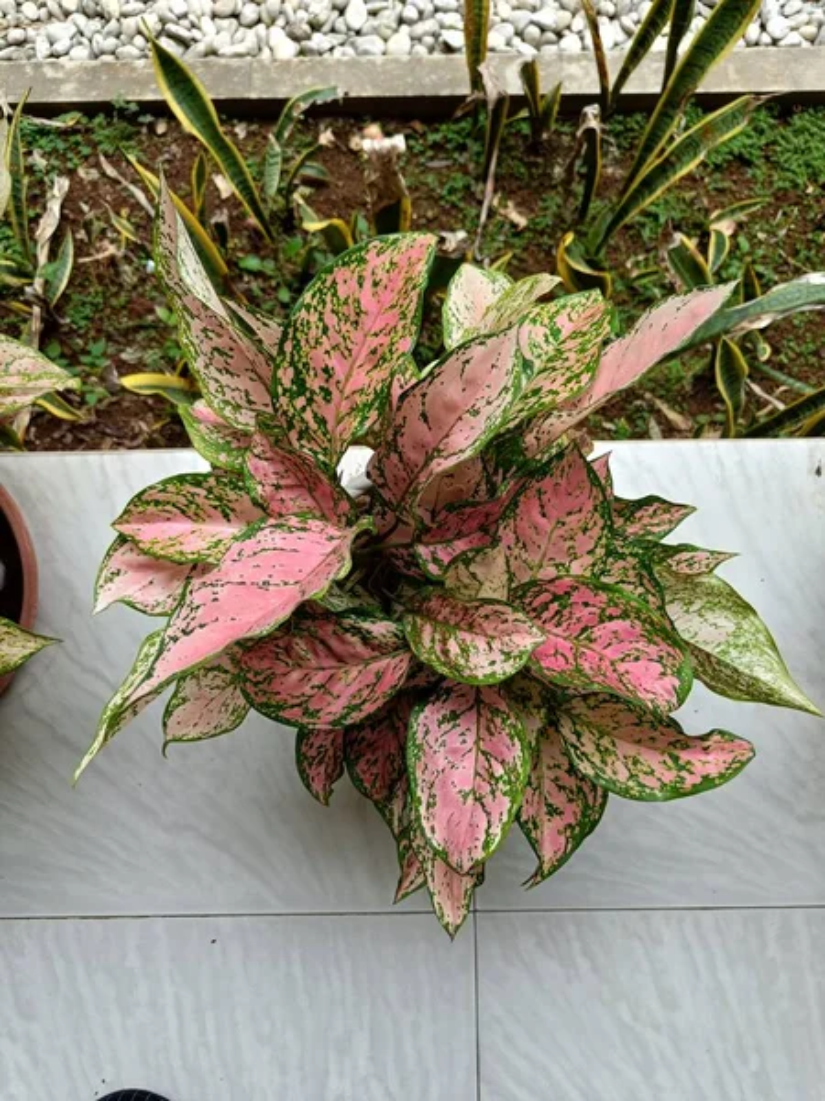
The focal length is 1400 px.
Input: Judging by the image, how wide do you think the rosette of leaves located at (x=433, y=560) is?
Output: approx. 21.1 inches
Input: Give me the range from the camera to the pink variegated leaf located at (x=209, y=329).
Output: approx. 38.8 inches
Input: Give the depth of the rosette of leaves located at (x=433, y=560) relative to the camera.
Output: approx. 40.1 inches
